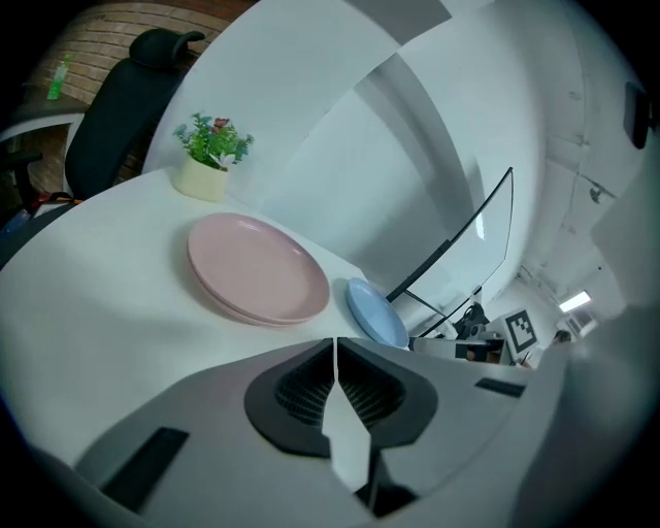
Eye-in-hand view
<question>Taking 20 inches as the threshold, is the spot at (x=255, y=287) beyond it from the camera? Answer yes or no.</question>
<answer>No.</answer>
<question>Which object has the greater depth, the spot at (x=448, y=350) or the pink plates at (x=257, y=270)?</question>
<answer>The pink plates at (x=257, y=270) is farther.</answer>
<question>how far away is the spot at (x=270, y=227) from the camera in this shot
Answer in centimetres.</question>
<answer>Somewhere near 34.0 centimetres.</answer>
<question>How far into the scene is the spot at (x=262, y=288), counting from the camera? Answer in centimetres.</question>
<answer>I'd say 23.9 centimetres.</answer>
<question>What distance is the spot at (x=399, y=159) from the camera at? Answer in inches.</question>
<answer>That's 24.5 inches.</answer>
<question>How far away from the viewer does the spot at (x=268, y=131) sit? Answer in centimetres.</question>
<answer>Maybe 32.2 centimetres.</answer>
